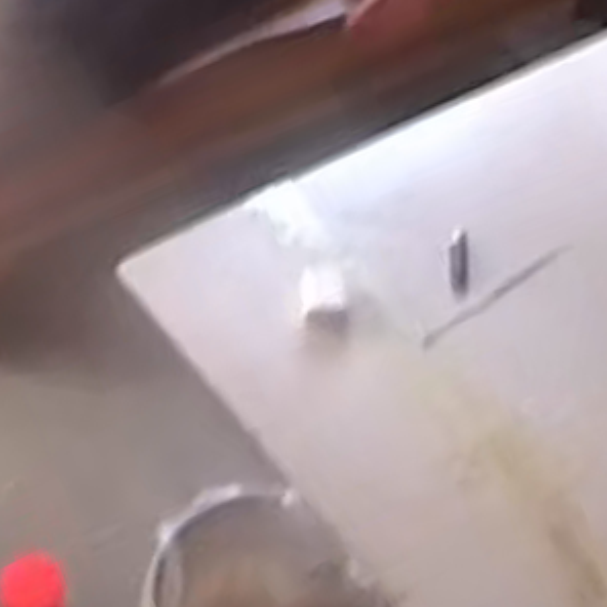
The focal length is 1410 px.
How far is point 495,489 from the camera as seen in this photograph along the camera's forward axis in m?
1.396

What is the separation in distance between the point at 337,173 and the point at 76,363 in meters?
0.605

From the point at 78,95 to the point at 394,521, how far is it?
0.864 m

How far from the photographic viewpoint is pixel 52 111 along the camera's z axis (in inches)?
75.79

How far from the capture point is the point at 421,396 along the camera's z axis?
1.443 meters

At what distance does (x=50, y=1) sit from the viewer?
1873 millimetres

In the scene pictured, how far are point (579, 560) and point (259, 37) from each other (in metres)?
0.979

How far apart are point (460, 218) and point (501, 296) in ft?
0.342

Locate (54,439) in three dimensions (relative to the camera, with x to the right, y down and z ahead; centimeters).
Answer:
(-34.2, 18.7, 193.1)

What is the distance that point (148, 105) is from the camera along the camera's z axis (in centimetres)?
198.7

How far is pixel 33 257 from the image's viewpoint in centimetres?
196.8

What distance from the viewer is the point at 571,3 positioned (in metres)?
2.090

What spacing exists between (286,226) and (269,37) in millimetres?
607

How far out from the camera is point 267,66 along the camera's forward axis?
80.86 inches

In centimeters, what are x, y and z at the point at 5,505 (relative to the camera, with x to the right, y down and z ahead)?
(-39.4, 26.7, 185.8)

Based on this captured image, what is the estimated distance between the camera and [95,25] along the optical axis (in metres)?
1.913

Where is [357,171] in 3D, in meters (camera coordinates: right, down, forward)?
(0.060, -0.147, 1.572)

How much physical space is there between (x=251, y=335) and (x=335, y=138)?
70.6 cm
